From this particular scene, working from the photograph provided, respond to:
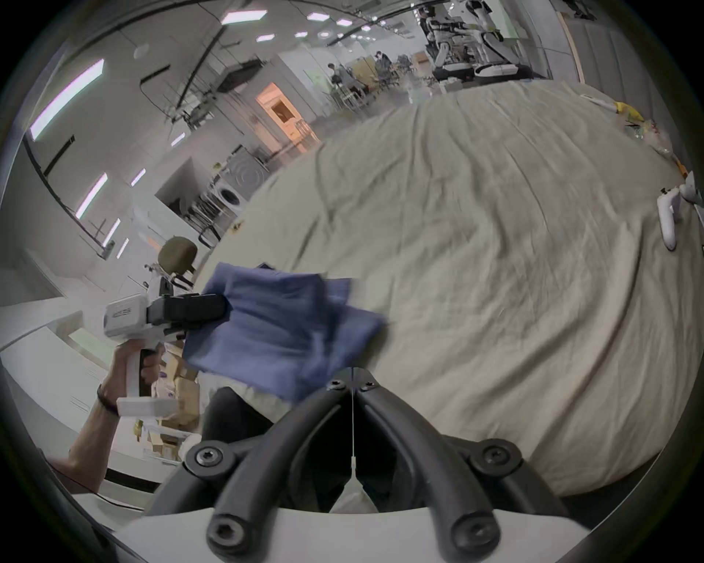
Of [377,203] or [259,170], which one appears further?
[259,170]

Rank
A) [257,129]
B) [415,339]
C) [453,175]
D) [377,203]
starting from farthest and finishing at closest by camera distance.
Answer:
[257,129] > [377,203] > [453,175] > [415,339]

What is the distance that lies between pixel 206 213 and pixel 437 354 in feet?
26.34

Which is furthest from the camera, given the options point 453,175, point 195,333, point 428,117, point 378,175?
point 428,117

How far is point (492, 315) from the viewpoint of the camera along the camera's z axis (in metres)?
0.17

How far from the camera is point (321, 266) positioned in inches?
13.91

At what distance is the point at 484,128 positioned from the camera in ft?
1.07

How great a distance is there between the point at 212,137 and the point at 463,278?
345.92 inches

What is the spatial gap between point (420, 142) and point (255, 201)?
970mm

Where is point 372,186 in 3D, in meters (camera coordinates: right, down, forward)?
(0.042, -0.203, 0.411)

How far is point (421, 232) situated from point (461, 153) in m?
0.22

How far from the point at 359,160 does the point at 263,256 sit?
0.38 m

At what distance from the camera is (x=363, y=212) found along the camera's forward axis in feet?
1.22

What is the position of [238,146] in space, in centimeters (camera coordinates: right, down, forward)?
(-429.9, -507.8, 598.3)

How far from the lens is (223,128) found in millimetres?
5330

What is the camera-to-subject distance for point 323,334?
222 millimetres

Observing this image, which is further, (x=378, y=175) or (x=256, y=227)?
(x=256, y=227)

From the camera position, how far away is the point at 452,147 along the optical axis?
0.34 m

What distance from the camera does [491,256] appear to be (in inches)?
7.96

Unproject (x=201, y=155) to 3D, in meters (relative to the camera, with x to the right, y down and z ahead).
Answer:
(-5.149, -4.291, 4.996)

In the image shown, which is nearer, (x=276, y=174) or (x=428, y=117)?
(x=428, y=117)

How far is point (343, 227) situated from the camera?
381mm

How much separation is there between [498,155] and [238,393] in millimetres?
628
